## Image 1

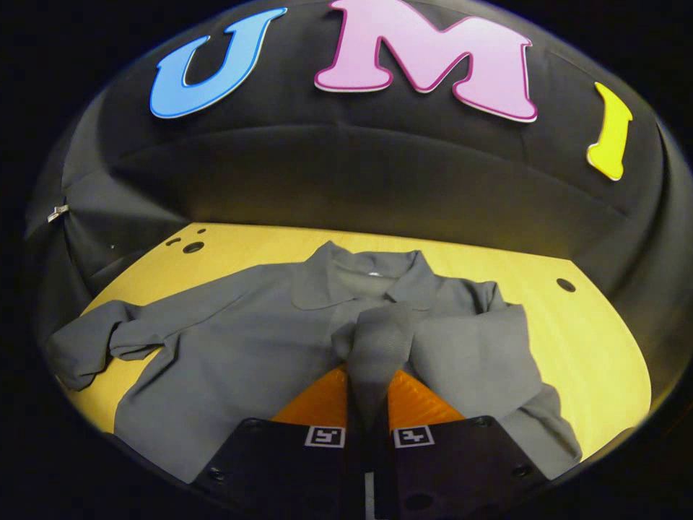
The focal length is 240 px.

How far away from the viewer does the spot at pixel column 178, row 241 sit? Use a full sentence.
The estimated depth of the spot at pixel column 178, row 241 from the camera is 50.3 cm.
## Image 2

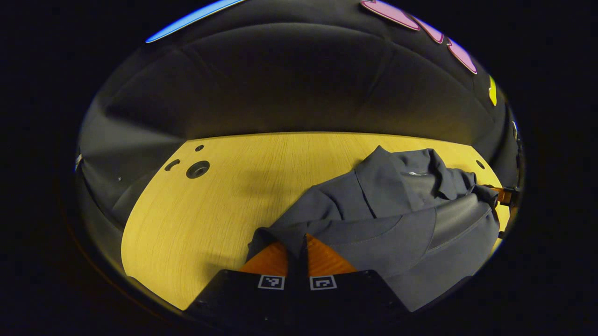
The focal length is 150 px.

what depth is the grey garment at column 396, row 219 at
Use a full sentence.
The distance between the lens and the grey garment at column 396, row 219 is 15.1 cm.
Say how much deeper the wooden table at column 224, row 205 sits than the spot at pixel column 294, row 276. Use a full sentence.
From the viewpoint, the wooden table at column 224, row 205 is farther than the spot at pixel column 294, row 276 by approximately 11.5 cm.
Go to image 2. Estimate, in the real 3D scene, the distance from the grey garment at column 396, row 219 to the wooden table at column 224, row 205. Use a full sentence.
A string stretched from the grey garment at column 396, row 219 to the wooden table at column 224, row 205 would measure 23.1 cm.
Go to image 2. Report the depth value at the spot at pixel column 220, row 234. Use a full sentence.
Seen from the camera, the spot at pixel column 220, row 234 lies at a depth of 15.1 cm.
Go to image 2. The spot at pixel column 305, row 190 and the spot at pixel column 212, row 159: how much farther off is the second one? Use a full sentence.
Relative to the camera, the spot at pixel column 212, row 159 is deeper than the spot at pixel column 305, row 190 by 6.2 cm.
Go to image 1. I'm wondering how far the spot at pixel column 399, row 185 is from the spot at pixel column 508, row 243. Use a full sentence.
The distance of the spot at pixel column 508, row 243 from the spot at pixel column 399, row 185 is about 30.7 cm.
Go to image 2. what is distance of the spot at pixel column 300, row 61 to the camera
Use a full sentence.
The camera depth at the spot at pixel column 300, row 61 is 16.7 cm.
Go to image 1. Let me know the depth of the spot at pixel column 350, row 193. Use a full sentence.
The range from the camera to the spot at pixel column 350, row 193 is 43.1 cm.
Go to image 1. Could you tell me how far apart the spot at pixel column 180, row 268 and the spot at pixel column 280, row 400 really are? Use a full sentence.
Going straight from the spot at pixel column 180, row 268 to the spot at pixel column 280, row 400 covers 38.2 cm.
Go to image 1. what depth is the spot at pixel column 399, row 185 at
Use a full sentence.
The spot at pixel column 399, row 185 is at a depth of 39.7 cm.
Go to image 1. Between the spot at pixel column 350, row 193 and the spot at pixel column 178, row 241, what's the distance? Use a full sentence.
The straight-line distance between the spot at pixel column 350, row 193 and the spot at pixel column 178, row 241 is 47.1 cm.
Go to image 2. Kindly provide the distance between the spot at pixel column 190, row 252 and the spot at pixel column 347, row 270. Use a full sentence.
The Euclidean distance from the spot at pixel column 190, row 252 to the spot at pixel column 347, row 270 measures 17.9 cm.
